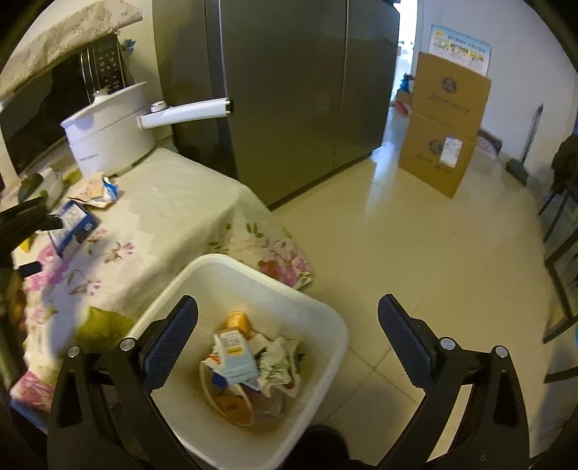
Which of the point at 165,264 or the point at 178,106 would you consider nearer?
the point at 165,264

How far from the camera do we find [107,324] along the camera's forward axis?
0.182 m

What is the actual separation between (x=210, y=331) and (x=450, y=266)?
0.709 metres

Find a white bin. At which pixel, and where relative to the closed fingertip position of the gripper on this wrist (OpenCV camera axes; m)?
(281, 288), offset (-0.010, 0.026, 0.132)

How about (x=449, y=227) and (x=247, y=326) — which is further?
(x=449, y=227)

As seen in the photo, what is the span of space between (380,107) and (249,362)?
1037 mm

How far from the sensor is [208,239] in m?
0.283

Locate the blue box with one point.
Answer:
[73,220]

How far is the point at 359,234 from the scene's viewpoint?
2.220ft

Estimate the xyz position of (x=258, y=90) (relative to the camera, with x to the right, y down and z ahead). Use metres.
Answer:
(-0.068, -0.329, 0.424)

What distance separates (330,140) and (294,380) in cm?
71.2

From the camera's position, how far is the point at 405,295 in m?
0.528

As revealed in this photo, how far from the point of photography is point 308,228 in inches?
27.16

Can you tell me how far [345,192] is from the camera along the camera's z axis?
0.821 metres

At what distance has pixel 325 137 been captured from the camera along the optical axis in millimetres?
688

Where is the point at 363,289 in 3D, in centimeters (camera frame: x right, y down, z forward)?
(19.3, 13.7, 54.7)

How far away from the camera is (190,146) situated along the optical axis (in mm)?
685

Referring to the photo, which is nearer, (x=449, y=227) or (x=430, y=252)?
(x=430, y=252)

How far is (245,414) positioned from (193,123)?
740mm

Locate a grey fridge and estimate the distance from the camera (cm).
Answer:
(289,90), 47.7 cm

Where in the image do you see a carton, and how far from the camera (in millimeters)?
(235, 354), 309 millimeters
